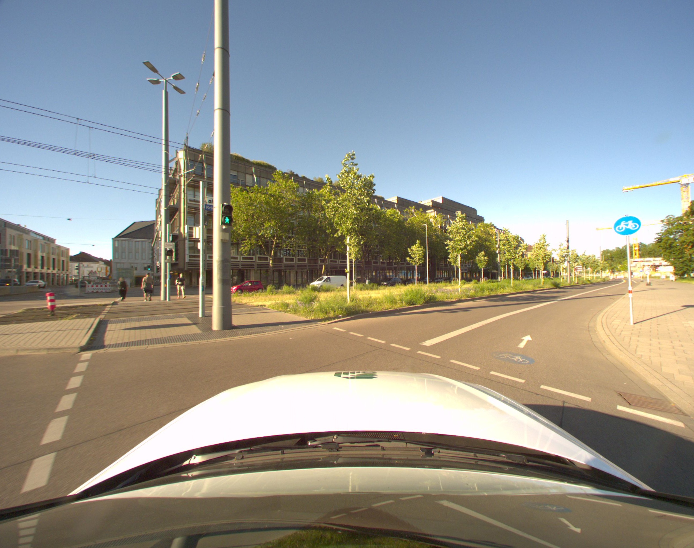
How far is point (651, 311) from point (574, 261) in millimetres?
42395

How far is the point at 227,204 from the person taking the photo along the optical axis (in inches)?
271

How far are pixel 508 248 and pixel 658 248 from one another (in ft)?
213

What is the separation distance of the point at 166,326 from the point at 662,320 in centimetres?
1457

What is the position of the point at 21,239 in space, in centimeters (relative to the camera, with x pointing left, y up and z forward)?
(8263, 813, 6503)

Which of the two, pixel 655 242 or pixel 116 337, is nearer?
pixel 116 337

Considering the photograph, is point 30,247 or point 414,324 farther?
point 30,247

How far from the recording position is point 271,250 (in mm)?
50475

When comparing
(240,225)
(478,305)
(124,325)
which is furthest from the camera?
(240,225)

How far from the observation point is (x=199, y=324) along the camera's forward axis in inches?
289

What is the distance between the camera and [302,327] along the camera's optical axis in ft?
23.7

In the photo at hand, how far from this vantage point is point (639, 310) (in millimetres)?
10540

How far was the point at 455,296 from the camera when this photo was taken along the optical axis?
1529 cm

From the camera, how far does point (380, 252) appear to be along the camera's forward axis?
57782 millimetres

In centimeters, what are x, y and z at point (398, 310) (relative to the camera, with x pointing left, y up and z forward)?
(-187, -151, 1050)

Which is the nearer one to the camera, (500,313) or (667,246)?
(500,313)

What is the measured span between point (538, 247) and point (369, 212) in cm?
2919

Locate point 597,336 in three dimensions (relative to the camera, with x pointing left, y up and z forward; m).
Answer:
(-6.21, -1.60, 6.56)

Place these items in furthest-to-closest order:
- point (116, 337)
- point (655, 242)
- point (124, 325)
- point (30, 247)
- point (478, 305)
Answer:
1. point (30, 247)
2. point (655, 242)
3. point (478, 305)
4. point (124, 325)
5. point (116, 337)

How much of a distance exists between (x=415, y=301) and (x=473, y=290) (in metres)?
6.92

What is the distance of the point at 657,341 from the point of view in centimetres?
565

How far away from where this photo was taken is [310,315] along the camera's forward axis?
30.0 ft

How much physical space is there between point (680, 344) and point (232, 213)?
10.5 meters
